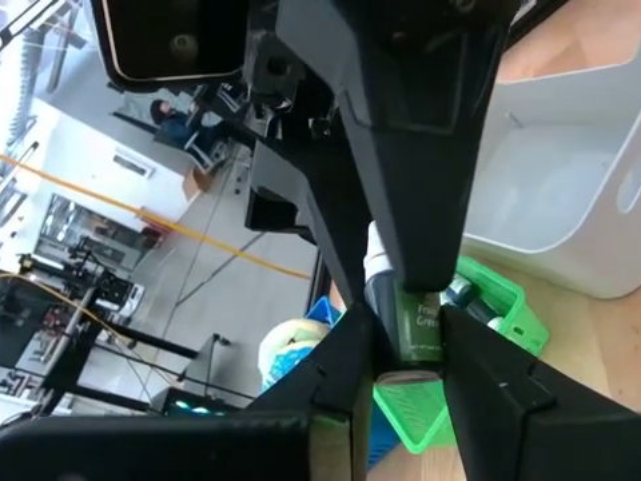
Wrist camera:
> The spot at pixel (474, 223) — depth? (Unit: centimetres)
36.7 centimetres.
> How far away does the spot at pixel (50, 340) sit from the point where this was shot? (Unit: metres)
It's 2.635 metres away.
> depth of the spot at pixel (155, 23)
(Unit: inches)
Maybe 5.4 inches.
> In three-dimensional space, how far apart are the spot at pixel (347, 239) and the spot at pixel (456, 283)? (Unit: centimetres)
They're about 22.4 centimetres apart.
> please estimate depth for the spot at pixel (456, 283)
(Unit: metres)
Approximately 0.326 metres.
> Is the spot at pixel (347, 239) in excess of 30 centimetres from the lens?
No
